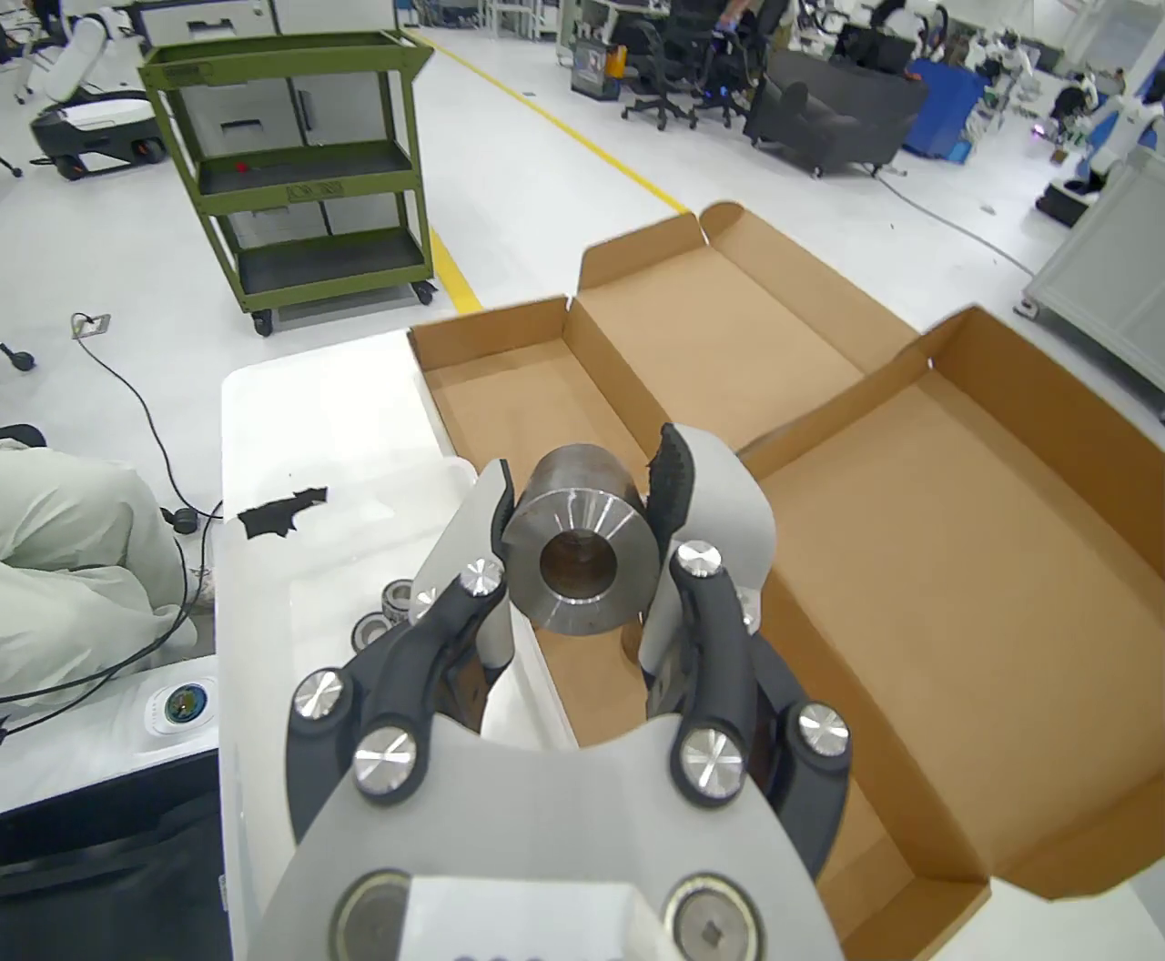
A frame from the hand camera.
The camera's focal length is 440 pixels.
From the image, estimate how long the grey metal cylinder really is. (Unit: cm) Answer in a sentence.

I make the grey metal cylinder about 5.2 centimeters.

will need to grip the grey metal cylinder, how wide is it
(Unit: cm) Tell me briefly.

Somewhere near 3.5 centimeters.

